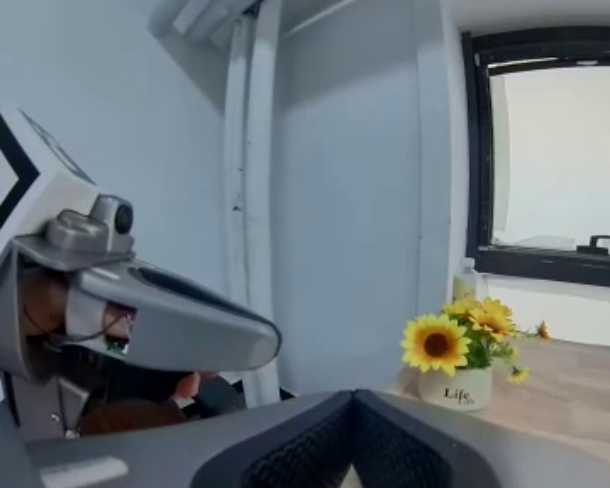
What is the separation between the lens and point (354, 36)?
81.1 cm

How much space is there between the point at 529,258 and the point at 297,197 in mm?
917

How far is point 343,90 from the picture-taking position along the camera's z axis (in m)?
0.869

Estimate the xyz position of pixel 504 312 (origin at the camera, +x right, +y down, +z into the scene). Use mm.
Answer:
(315, 108, 321)

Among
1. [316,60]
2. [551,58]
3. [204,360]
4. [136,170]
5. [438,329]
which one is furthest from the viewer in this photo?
[136,170]

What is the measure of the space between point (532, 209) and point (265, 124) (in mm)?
1028

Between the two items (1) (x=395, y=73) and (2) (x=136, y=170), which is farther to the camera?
(2) (x=136, y=170)

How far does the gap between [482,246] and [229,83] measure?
120.2 centimetres

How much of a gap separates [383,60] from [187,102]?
0.928 metres

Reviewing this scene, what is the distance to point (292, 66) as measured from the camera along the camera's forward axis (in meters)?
1.048

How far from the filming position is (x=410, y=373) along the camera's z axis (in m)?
0.427

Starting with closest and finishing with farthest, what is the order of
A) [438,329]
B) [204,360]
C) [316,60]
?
1. [204,360]
2. [438,329]
3. [316,60]

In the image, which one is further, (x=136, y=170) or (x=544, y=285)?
(x=136, y=170)

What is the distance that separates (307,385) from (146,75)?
163.2 cm

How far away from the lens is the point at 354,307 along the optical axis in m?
0.899

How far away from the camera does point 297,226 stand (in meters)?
1.076

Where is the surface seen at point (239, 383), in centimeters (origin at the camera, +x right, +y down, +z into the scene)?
(-41.3, 81.8, 140.3)

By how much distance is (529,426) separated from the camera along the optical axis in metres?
0.228

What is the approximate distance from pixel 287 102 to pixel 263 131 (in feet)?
0.918

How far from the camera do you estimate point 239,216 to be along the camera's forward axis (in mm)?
1006

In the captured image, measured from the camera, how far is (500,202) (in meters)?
0.776

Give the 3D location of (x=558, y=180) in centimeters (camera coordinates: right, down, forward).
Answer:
(86.4, -24.9, 61.8)

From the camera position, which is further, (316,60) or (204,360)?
(316,60)
